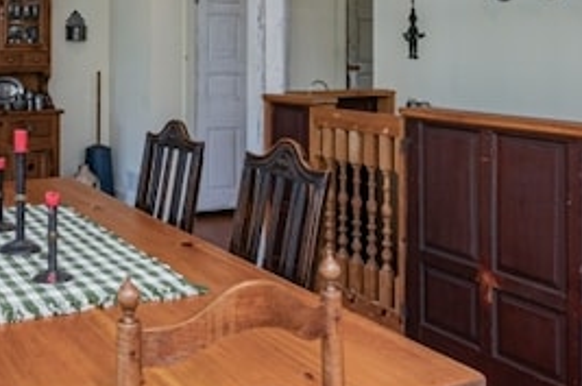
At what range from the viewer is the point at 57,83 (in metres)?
7.08

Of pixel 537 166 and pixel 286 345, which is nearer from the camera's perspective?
pixel 286 345

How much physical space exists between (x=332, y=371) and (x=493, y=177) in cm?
237

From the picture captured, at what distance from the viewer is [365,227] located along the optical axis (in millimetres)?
4271

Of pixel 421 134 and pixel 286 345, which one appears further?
pixel 421 134

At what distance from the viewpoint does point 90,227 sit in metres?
2.68

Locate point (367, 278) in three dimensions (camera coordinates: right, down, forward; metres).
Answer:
(0.35, 0.41, 4.19)

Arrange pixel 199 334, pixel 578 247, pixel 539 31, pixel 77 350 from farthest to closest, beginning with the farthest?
pixel 539 31
pixel 578 247
pixel 77 350
pixel 199 334

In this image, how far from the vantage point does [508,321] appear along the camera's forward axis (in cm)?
343

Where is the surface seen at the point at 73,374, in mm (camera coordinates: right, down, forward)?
(-385, 322, 1465)

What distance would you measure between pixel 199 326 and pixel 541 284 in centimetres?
241

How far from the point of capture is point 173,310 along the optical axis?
185cm

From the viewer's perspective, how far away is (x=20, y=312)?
5.79 feet

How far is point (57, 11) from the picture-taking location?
7.06m

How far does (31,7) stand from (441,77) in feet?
10.7

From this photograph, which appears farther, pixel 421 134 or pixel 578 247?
pixel 421 134

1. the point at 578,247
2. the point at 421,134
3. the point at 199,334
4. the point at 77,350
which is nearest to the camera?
the point at 199,334

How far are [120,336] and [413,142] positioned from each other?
293 cm

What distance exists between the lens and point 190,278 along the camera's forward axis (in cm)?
213

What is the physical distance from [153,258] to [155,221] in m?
0.55

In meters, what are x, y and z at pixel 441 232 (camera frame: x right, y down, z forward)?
(0.61, 0.17, 3.71)

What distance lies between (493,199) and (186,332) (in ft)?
8.33

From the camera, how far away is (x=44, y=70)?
681 centimetres
